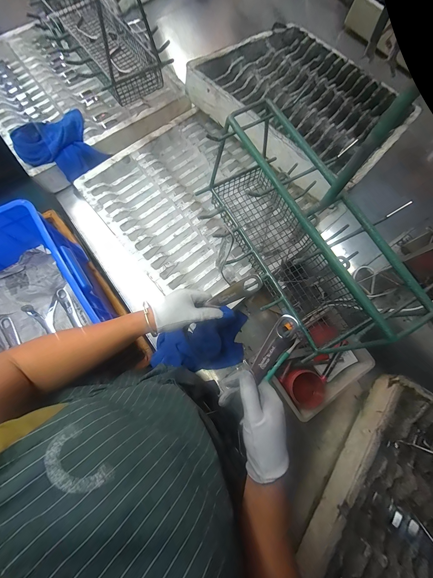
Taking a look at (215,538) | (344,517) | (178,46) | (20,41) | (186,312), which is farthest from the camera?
(178,46)

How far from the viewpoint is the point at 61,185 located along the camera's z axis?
28.34 inches

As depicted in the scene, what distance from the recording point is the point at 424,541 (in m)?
0.490

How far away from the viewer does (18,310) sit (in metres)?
0.578

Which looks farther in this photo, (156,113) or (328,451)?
(156,113)

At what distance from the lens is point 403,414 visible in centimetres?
57.0

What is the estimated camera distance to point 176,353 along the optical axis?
56.4 cm

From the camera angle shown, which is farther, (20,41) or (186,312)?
(20,41)

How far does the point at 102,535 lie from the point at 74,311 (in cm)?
52.1

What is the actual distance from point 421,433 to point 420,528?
0.182 metres

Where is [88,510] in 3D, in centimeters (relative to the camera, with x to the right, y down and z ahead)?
(-9.8, 16.8, 17.9)

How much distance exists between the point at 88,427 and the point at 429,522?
728 mm

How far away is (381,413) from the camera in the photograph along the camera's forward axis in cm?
53.7

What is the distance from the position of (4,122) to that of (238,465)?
3.371ft

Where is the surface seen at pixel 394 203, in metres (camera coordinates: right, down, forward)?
(0.558, -0.265, 0.759)

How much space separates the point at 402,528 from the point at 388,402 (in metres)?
0.245

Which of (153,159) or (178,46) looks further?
(178,46)

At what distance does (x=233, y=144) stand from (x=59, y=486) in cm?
83.3

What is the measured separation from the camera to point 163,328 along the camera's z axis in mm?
384

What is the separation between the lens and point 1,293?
0.577 m

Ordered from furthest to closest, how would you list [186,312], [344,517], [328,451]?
1. [328,451]
2. [344,517]
3. [186,312]

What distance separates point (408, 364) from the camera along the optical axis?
626 mm

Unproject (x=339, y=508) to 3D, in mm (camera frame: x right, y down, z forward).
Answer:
(252, 451, 487)
